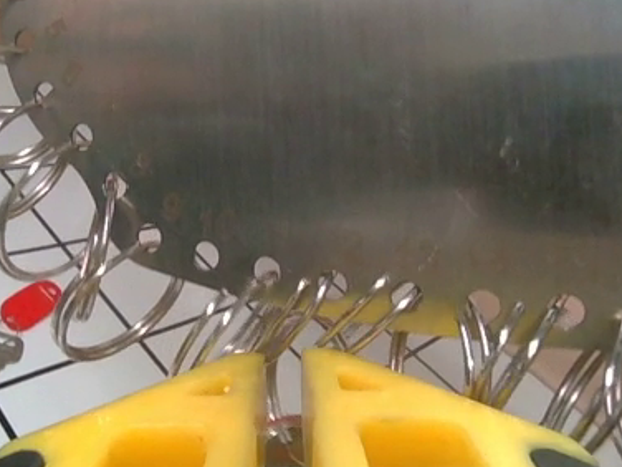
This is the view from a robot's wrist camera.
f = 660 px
By how much should the gripper move forward to bring its tips level with the red key @ (x=32, y=303)? A rough figure will do.
=> 25 cm
Relative to the gripper, how far over to the left or right is the red key @ (x=32, y=303)? A rough figure will do.
=> left 15 cm
